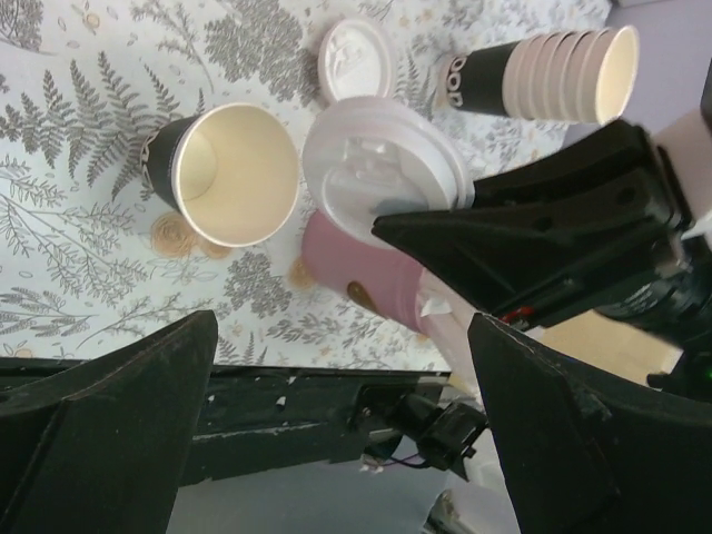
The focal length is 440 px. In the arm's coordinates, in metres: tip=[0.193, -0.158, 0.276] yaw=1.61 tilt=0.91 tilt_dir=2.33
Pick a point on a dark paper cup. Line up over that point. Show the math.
Dark paper cup: pixel (220, 166)
Spot straight below the gripper: (106, 214)
Offset right in the picture: about 0.089 m
Offset up in the picture: about 0.031 m
Picture right, in the arm's axes = (cos(yaw), sin(yaw)) = (cos(1.61), sin(1.61)) = (-0.039, 0.999)
Picture up, in the arm's axes = (-sin(yaw), cos(yaw)) = (-0.999, -0.039)
Move = offset right * picture right + offset up * picture up = 0.089 * (-0.039, 0.999) + 0.031 * (-0.999, -0.039) = (-0.034, 0.088) m
Target = tip + move = (0.193, -0.158) + (-0.034, 0.088) = (0.159, -0.070) m
Length of the move = sqrt((-0.034)^2 + 0.088^2) = 0.094 m
Lined up already (within 0.02 m)? 0.094 >= 0.02, so no
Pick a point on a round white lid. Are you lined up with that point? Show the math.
Round white lid: pixel (357, 55)
Spot straight below the gripper: (106, 214)
Offset right in the picture: about 0.238 m
Offset up in the picture: about 0.129 m
Picture right, in the arm's axes = (cos(yaw), sin(yaw)) = (cos(1.61), sin(1.61)) = (-0.039, 0.999)
Picture up, in the arm's axes = (-sin(yaw), cos(yaw)) = (-0.999, -0.039)
Move = offset right * picture right + offset up * picture up = 0.238 * (-0.039, 0.999) + 0.129 * (-0.999, -0.039) = (-0.138, 0.233) m
Target = tip + move = (0.193, -0.158) + (-0.138, 0.233) = (0.055, 0.075) m
Length of the move = sqrt((-0.138)^2 + 0.233^2) = 0.271 m
Lined up (within 0.02 m)? 0.271 >= 0.02, so no
